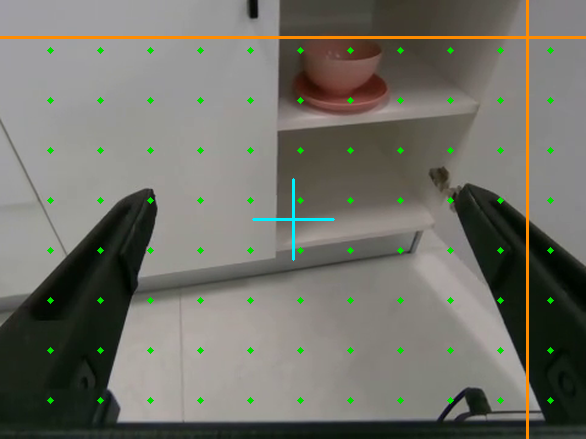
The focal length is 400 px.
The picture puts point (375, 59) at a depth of 68.0 centimeters.
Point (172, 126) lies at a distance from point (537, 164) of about 57.7 centimeters.
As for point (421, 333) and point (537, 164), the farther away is point (421, 333).
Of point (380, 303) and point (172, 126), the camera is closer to point (172, 126).
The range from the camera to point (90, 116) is 56.2 centimeters.
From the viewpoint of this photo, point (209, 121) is 61.4 centimeters away.
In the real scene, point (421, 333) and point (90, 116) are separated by 73.6 centimeters, point to point.
